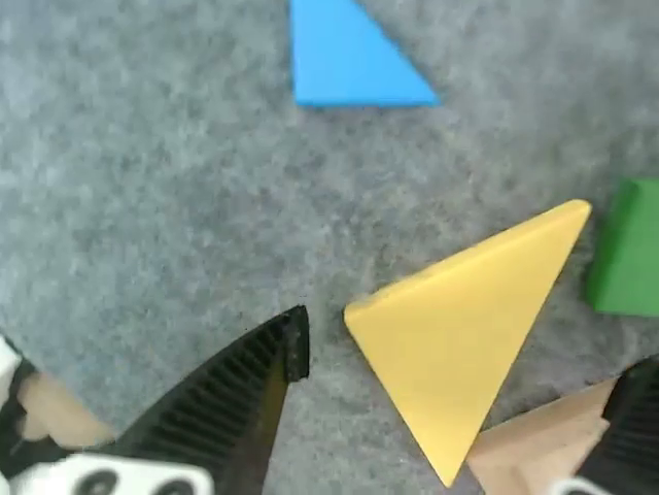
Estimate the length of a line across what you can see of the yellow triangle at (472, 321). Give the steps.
True size ≈ 4.2 cm
Edges: (396, 282), (520, 346)
Size in the image = √((520 − 396)² + (346 − 282)²) = 140 px
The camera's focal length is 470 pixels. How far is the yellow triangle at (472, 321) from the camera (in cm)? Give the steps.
Distance = focal length × true size / size in the image = 470 × 4.2 / 140 = 14.1 cm
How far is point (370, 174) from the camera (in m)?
0.132
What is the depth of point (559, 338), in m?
0.148
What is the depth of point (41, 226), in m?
0.135
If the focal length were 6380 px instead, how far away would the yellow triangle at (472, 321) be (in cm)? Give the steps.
Distance = focal length × true size / size in the image = 6380 × 4.2 / 140 = 191.4 cm
